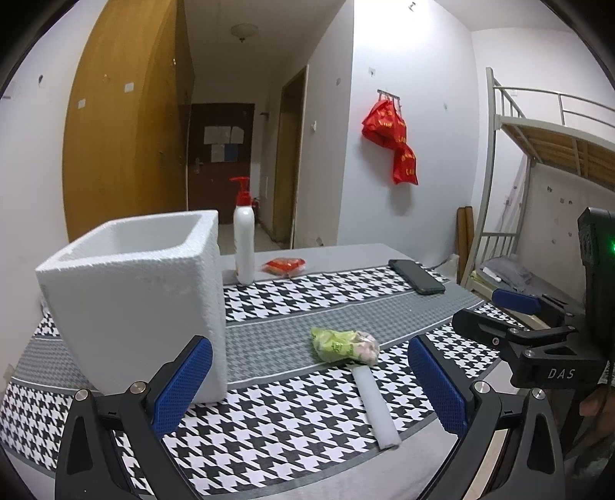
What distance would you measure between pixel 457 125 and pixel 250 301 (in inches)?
91.19

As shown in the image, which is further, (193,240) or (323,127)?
(323,127)

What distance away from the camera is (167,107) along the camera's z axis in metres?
1.458

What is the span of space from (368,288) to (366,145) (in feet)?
4.104

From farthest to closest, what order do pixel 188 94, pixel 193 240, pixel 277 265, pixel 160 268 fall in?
pixel 188 94 > pixel 277 265 > pixel 193 240 > pixel 160 268

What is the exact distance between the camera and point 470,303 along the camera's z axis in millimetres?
426

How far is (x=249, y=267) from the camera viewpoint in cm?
43.0

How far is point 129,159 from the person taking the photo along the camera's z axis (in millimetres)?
957

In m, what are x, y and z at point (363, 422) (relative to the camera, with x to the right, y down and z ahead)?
(0.054, 0.156, 0.197)

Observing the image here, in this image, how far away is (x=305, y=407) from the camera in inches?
8.44

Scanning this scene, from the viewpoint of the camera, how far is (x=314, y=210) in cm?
184.9

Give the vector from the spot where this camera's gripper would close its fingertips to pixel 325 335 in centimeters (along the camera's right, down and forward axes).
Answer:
(2.0, 4.7, 15.0)

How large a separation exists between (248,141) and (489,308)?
3.907 meters

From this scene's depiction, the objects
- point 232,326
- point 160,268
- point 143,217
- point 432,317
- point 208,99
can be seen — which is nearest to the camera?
point 160,268

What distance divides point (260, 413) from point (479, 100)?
2986 millimetres

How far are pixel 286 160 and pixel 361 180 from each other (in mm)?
1550

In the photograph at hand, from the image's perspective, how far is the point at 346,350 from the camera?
26.3 cm

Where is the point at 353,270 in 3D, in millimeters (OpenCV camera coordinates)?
(103, 6, 545)

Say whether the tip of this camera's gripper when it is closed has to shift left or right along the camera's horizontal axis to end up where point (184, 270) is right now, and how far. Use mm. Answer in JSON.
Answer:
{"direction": "left", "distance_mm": 83}

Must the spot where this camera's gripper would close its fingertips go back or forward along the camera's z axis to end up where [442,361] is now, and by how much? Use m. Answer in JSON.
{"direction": "back", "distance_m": 0.050}

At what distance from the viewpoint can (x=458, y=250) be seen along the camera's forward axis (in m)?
2.077

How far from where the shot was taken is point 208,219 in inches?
9.45

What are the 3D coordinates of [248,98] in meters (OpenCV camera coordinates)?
(-0.997, -2.751, 3.032)

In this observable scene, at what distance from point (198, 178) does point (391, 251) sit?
3.579 meters

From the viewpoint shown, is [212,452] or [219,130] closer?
[212,452]

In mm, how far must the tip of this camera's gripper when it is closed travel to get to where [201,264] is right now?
85

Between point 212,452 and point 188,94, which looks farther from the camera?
point 188,94
